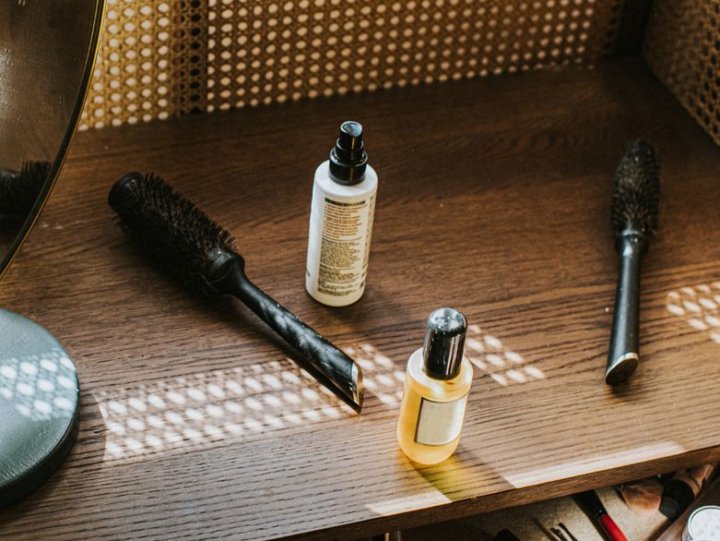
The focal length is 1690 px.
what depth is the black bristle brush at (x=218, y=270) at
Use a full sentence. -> The depth of the black bristle brush at (x=218, y=270) is 110.3 centimetres.
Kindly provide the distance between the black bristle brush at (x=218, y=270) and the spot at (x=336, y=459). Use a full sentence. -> Measured in 3D, the distance from the black bristle brush at (x=218, y=270) to the spot at (x=336, y=459) is 15.3 centimetres.
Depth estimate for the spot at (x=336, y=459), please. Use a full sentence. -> The spot at (x=336, y=459) is at a depth of 104.3 centimetres.
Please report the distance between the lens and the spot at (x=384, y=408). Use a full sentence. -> The spot at (x=384, y=408) sits 107.2 centimetres from the camera.
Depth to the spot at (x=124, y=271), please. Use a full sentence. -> The range from the camera to the spot at (x=124, y=271) is 114.4 centimetres.
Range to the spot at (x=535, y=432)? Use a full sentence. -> The spot at (x=535, y=432) lies at roughly 106.8 centimetres from the camera.
